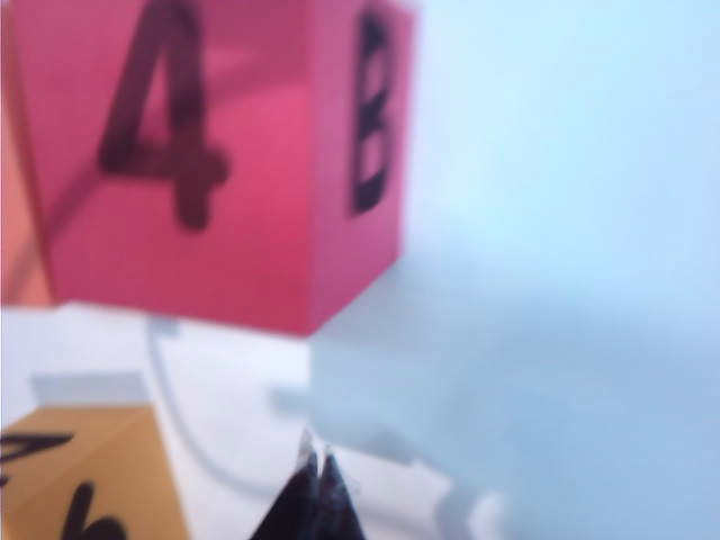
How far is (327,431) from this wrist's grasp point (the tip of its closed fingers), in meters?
0.047

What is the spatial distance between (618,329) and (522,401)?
2.7cm

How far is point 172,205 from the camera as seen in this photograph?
0.077 meters

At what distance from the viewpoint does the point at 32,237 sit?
0.088 metres

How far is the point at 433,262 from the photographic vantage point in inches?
4.68

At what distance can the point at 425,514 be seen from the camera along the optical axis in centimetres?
13.9

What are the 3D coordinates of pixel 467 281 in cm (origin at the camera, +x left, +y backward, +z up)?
(-2.3, -11.8, -0.3)

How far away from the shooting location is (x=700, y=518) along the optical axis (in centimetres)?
11.5

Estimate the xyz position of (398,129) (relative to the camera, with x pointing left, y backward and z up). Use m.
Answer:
(-0.007, -0.106, 0.029)

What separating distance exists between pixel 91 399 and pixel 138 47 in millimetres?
134

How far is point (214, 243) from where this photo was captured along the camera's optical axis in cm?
7.7

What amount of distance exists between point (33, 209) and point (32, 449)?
9.7cm

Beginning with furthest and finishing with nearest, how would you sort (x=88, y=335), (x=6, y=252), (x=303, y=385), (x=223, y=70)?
(x=88, y=335)
(x=303, y=385)
(x=6, y=252)
(x=223, y=70)

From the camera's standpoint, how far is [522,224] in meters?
0.110

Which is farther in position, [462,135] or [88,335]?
[88,335]

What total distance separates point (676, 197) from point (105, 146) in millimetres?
102

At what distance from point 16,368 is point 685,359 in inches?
7.89

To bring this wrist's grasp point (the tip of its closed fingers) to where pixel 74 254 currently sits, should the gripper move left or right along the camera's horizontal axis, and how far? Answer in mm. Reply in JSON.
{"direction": "left", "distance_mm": 40}

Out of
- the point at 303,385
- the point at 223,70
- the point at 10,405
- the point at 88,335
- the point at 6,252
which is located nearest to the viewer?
the point at 223,70

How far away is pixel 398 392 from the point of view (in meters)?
0.131

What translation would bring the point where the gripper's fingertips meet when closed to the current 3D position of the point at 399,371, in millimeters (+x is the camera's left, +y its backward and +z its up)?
(-17, -34, 11)

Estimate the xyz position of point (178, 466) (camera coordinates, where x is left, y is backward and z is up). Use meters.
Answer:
(0.060, -0.164, -0.063)

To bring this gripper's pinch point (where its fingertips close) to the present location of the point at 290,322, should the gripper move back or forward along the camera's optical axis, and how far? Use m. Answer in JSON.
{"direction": "back", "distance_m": 0.019}

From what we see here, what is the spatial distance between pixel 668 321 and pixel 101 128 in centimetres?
11.1

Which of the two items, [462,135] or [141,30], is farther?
[462,135]

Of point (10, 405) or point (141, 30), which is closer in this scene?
point (141, 30)

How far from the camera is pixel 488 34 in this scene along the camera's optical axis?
4.01 inches
